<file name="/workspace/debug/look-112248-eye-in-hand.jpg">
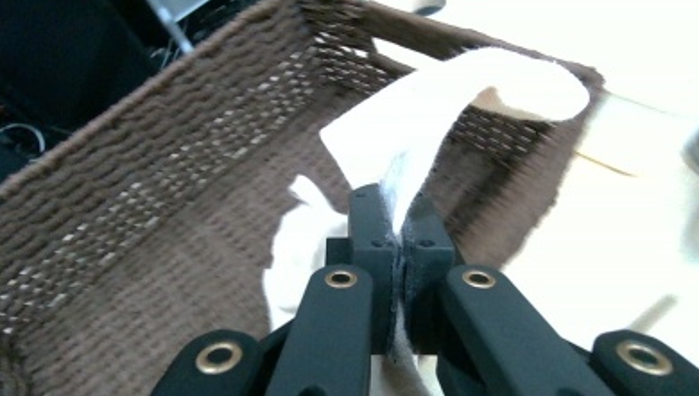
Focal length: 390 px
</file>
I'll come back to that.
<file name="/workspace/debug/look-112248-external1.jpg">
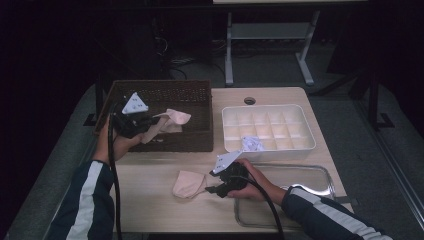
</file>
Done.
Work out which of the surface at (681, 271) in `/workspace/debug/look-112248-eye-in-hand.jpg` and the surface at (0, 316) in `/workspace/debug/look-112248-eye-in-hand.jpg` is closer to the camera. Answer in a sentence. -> Looking at the surface at (681, 271) in `/workspace/debug/look-112248-eye-in-hand.jpg` and the surface at (0, 316) in `/workspace/debug/look-112248-eye-in-hand.jpg`, the camera sits closer to the surface at (681, 271) in `/workspace/debug/look-112248-eye-in-hand.jpg`.
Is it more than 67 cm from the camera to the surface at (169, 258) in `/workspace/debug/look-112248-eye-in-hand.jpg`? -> no
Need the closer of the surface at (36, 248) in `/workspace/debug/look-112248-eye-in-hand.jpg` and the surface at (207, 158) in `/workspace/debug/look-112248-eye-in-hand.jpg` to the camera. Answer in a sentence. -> Of the surface at (36, 248) in `/workspace/debug/look-112248-eye-in-hand.jpg` and the surface at (207, 158) in `/workspace/debug/look-112248-eye-in-hand.jpg`, the shallower in depth is the surface at (36, 248) in `/workspace/debug/look-112248-eye-in-hand.jpg`.
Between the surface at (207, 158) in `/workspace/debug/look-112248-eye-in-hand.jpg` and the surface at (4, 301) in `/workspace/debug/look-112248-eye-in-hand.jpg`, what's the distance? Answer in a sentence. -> The distance from the surface at (207, 158) in `/workspace/debug/look-112248-eye-in-hand.jpg` to the surface at (4, 301) in `/workspace/debug/look-112248-eye-in-hand.jpg` is 19 cm.
